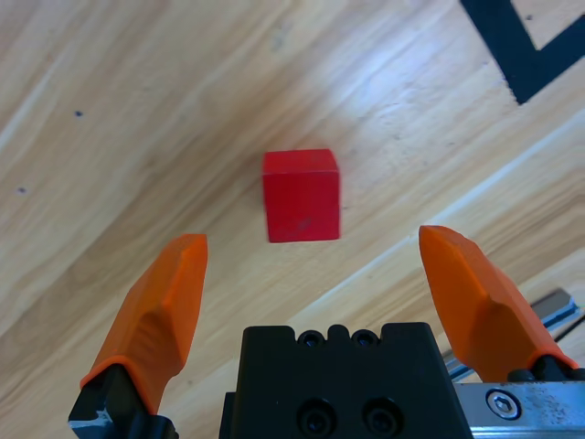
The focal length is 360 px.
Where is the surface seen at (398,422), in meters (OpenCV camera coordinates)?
(0.019, 0.035, 0.062)

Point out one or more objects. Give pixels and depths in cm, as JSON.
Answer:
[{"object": "red cube", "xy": [302, 195], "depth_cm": 18.3}]

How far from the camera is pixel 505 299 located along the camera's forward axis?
9.4 centimetres

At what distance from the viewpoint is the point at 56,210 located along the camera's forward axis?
0.758 feet

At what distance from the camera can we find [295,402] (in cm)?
6.5

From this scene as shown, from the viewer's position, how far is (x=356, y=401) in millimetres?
65

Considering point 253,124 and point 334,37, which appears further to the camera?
point 253,124

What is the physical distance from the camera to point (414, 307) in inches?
10.65

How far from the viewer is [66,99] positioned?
0.656 ft

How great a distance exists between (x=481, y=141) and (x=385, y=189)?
0.205 feet

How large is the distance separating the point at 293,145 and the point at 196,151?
0.06m

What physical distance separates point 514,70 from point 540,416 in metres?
0.19

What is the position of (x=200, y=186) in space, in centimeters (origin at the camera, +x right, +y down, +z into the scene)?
(-5.7, -2.3, 22.4)

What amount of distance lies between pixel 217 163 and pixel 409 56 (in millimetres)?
124

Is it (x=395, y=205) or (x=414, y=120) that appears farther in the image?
(x=395, y=205)

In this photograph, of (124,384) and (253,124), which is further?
(253,124)

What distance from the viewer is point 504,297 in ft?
0.31

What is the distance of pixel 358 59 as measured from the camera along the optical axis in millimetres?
192
